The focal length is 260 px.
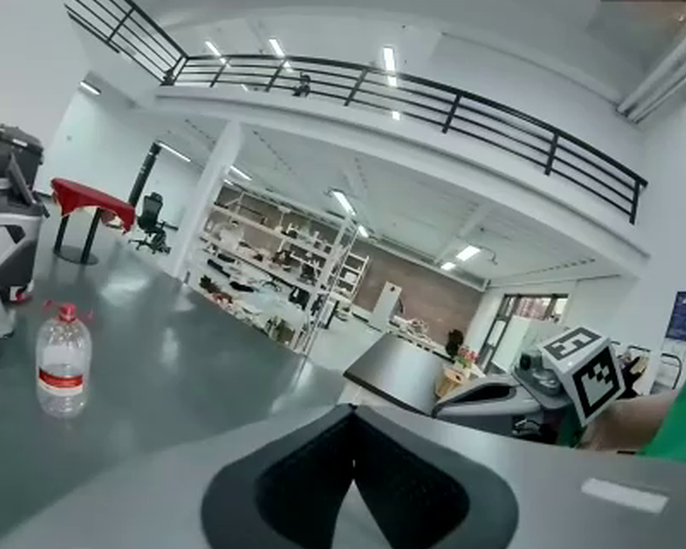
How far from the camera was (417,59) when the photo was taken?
4.596 meters

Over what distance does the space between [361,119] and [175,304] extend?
2.973 metres

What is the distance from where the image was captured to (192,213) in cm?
328.9

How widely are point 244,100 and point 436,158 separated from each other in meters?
2.695

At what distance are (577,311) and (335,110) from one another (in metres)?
4.254

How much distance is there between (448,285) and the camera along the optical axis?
6053mm

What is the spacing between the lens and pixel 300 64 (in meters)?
3.351

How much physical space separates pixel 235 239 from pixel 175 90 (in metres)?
3.156

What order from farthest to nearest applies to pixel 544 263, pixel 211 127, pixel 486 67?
pixel 211 127
pixel 544 263
pixel 486 67

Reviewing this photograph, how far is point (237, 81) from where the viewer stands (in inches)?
138.29

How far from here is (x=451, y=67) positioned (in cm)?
288.5

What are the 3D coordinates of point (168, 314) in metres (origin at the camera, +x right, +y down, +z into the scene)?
(-1.763, 0.399, 2.345)

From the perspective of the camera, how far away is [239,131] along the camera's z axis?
3.289m

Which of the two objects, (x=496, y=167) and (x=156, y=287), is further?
(x=156, y=287)

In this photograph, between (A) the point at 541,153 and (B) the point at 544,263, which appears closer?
(A) the point at 541,153

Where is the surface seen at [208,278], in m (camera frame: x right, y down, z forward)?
(-1.979, 0.056, 3.591)

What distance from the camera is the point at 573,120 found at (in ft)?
8.024

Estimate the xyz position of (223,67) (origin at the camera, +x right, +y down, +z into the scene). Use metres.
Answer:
(-2.116, -3.640, 3.668)

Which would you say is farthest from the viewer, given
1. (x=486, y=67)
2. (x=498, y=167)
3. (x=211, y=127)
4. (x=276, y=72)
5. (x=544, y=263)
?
(x=211, y=127)

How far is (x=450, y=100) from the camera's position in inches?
107.66

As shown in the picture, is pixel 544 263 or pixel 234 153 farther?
pixel 544 263

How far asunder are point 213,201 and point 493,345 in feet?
21.388

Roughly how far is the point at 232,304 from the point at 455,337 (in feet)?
15.835
